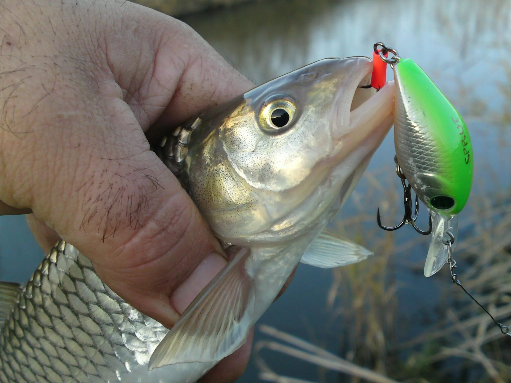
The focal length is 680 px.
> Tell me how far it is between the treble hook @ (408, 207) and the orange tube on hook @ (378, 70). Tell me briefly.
Just about 3.2 centimeters.
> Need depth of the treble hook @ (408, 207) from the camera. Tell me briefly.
Maybe 15.6 centimeters.
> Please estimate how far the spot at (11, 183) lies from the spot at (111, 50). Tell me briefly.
Just about 4.1 centimeters.
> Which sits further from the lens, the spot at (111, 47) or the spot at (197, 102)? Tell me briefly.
The spot at (197, 102) is further.
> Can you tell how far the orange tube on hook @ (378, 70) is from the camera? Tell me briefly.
Close to 15.5 centimeters.
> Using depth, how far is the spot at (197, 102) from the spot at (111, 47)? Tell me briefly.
It comes to 3.7 centimeters.
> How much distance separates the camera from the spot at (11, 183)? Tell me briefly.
I'd estimate 14.6 centimeters.
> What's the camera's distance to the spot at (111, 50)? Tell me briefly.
About 16.3 centimeters from the camera.
